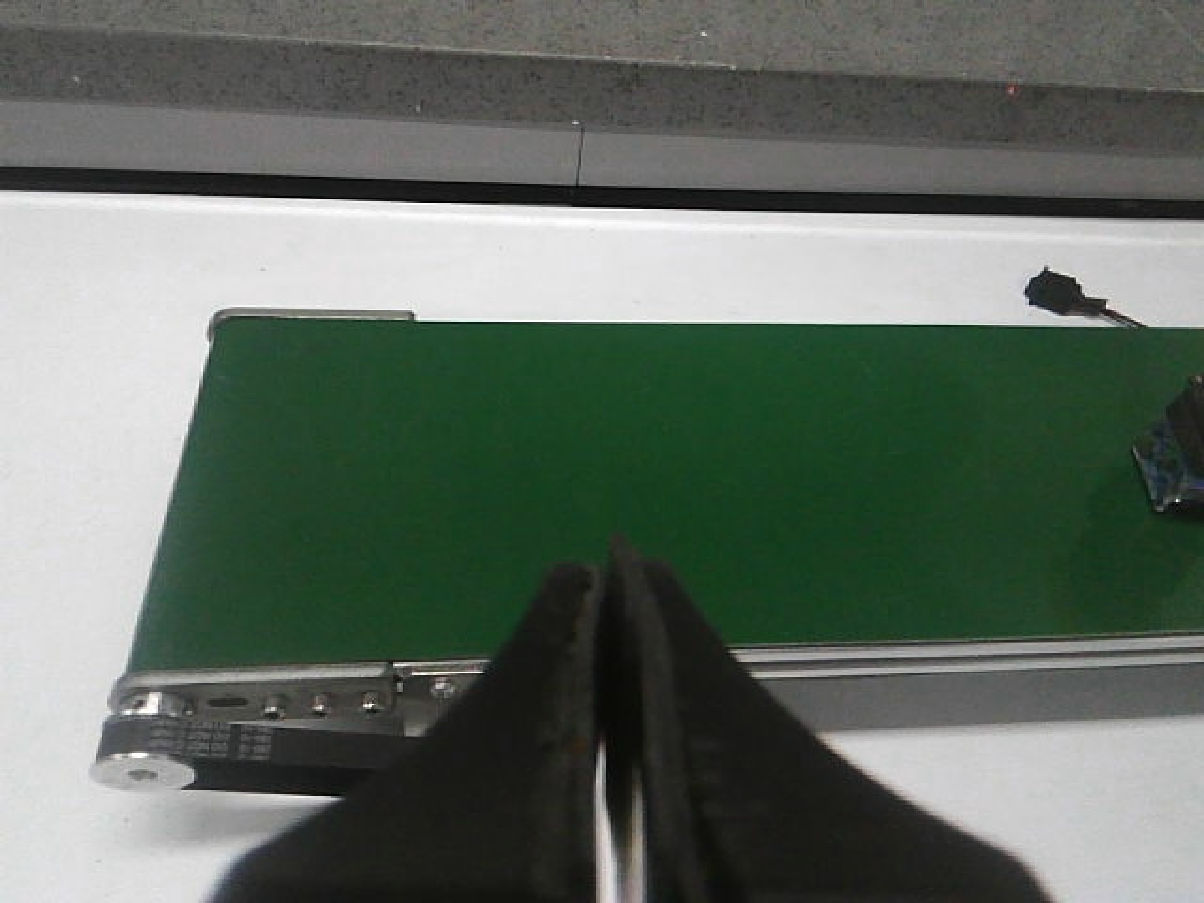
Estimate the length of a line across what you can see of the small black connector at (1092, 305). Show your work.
Actual size ≈ 6.7 cm
Opposite edges: (1028, 283), (1140, 323)
Apparent size = √((1140 − 1028)² + (323 − 283)²) = 119 px
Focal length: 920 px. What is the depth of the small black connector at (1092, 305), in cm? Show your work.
Distance from the camera = focal length × actual size / apparent size = 920 × 6.7 / 119 = 51.8 cm
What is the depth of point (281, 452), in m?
0.332
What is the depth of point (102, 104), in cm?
47.7
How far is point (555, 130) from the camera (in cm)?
51.6
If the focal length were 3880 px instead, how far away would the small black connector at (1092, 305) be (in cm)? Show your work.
Distance from the camera = focal length × actual size / apparent size = 3880 × 6.7 / 119 = 218.5 cm
